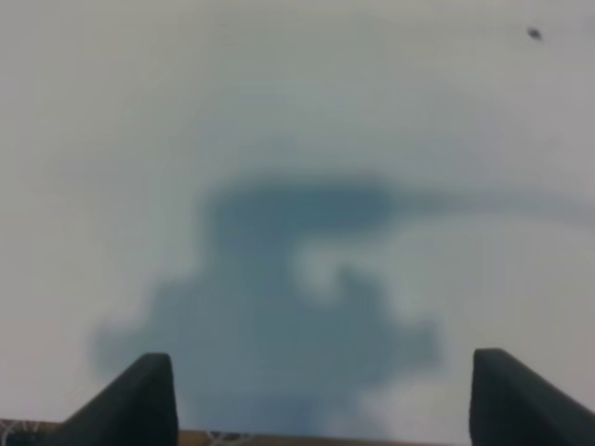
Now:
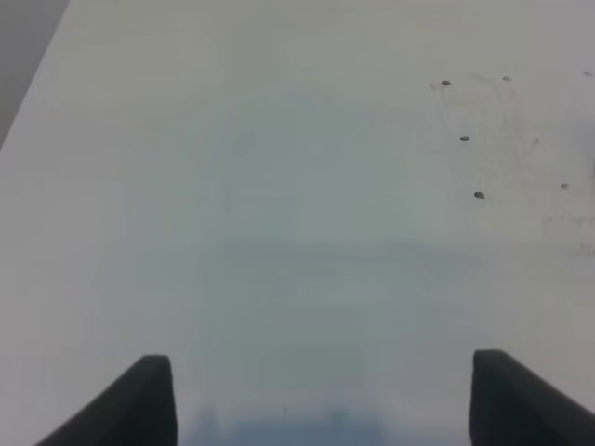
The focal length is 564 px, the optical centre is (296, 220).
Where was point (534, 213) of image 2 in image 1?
out of view
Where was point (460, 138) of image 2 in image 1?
out of view
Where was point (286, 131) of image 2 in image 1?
out of view
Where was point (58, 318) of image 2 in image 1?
[34, 181]
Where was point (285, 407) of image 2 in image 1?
[292, 294]
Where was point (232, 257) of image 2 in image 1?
[234, 116]
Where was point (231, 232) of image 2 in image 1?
[233, 83]
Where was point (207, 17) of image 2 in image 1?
out of view
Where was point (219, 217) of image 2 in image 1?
[219, 62]
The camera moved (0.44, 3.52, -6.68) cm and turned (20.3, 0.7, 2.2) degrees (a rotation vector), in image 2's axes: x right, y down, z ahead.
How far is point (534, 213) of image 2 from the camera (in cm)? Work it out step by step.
Same point in image 1: out of view, so can't triangulate
Depth by eye ≈ 44.7 cm
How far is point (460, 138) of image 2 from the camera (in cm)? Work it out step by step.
Same point in image 1: out of view, so can't triangulate
Depth by eye ≈ 49.2 cm
